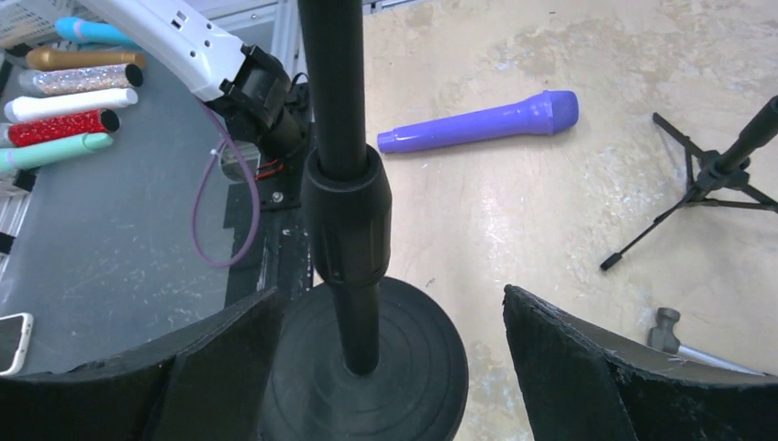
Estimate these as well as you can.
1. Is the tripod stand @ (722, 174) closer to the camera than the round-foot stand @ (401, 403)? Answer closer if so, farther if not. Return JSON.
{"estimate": "farther"}
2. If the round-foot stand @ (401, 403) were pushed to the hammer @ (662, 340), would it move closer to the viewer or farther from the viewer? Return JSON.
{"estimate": "farther"}
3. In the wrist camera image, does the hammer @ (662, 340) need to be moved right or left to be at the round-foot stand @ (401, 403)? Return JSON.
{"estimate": "left"}
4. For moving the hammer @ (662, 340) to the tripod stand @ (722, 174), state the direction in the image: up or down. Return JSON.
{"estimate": "up"}
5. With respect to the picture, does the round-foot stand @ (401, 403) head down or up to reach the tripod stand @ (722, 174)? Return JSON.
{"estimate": "up"}
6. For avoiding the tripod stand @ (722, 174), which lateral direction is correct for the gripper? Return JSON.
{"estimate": "left"}
